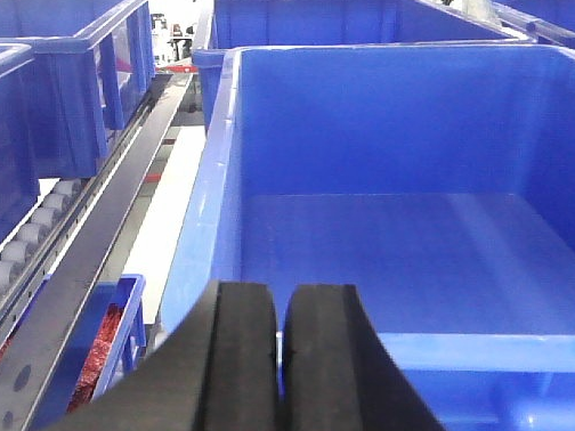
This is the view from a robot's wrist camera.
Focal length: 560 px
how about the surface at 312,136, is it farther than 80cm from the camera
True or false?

false

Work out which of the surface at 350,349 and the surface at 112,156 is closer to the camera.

the surface at 350,349

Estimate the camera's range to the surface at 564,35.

64.1cm

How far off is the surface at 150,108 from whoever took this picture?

90.9cm

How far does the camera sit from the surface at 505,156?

60.9cm

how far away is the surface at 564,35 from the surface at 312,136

31.2cm

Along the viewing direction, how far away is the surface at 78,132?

62.9cm

